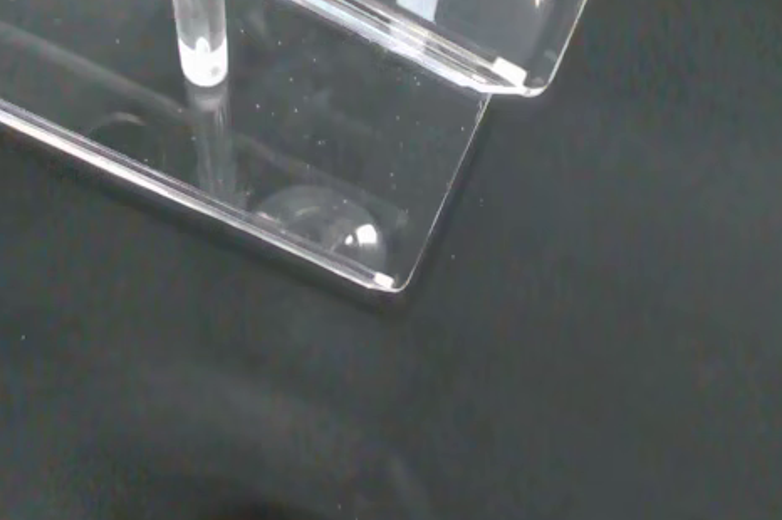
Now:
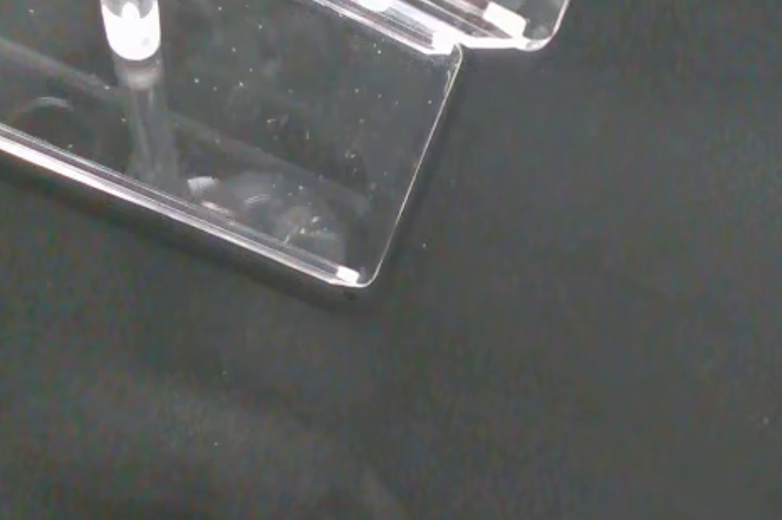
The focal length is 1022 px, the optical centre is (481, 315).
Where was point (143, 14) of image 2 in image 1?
[213, 48]
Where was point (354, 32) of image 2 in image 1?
[398, 65]
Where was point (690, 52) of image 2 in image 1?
[703, 88]
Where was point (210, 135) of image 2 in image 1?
[267, 153]
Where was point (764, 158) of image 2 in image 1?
[769, 186]
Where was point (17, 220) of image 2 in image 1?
[98, 223]
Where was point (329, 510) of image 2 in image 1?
[360, 489]
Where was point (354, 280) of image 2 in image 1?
[389, 286]
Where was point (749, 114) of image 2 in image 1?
[756, 146]
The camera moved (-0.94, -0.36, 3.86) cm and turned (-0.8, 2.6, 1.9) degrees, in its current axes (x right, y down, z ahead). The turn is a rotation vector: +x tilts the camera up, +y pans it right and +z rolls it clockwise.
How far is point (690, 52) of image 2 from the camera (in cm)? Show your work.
Same point in image 1: (703, 88)
Lens distortion: small
Without the rotation = (703, 88) rotated by (0.8, -2.6, -1.9) degrees = (648, 69)
Disparity in x = 648 - 690 = -42 px
Pixels from centre = 648 - 481 = 167 px
Depth = (focal length * move right - pixels from centre * move ahead) / disparity = (1022 * (-0.94) - 167 * 3.86) / (-42) = (-960.68 - 644.62) / (-42) = -1605.3 / (-42) = 38.2 cm
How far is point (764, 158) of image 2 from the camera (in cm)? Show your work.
Same point in image 1: (769, 186)
Lens distortion: small
Without the rotation = (769, 186) rotated by (0.8, -2.6, -1.9) degrees = (715, 164)
Disparity in x = 715 - 764 = -49 px
Pixels from centre = 715 - 481 = 234 px
Depth = (focal length * move right - pixels from centre * move ahead) / disparity = (1022 * (-0.94) - 234 * 3.86) / (-49) = (-960.68 - 903.24) / (-49) = -1863.92 / (-49) = 38.0 cm
